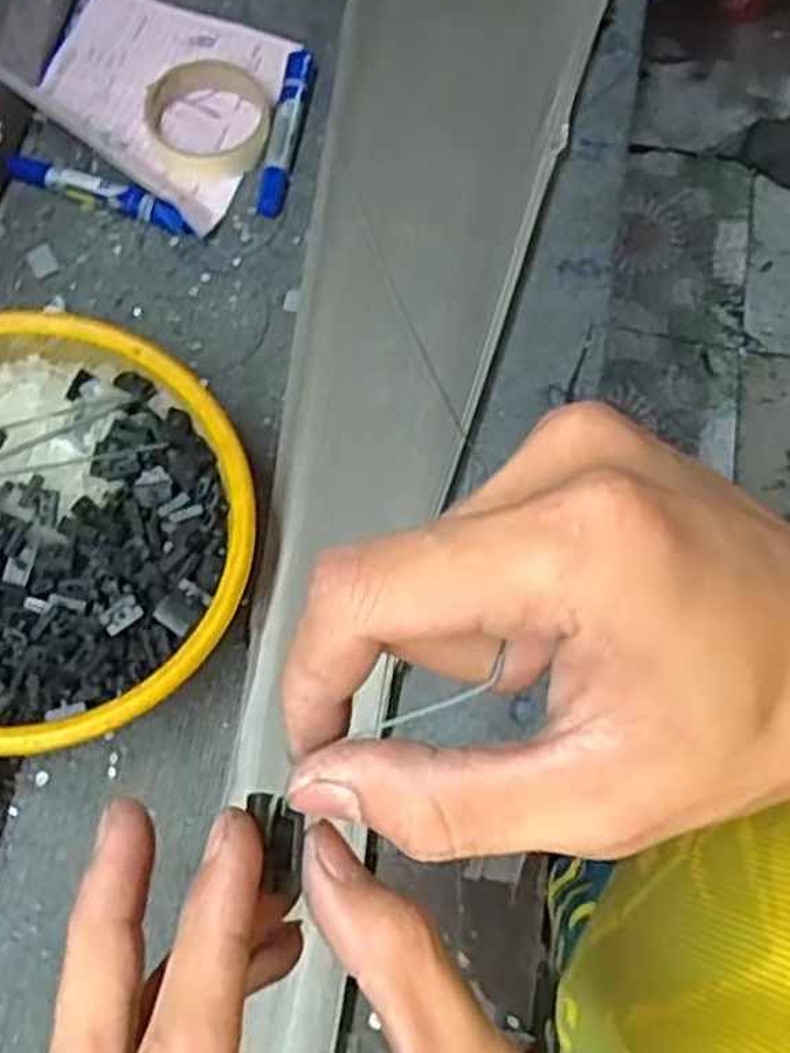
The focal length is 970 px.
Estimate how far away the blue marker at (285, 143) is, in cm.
66.4
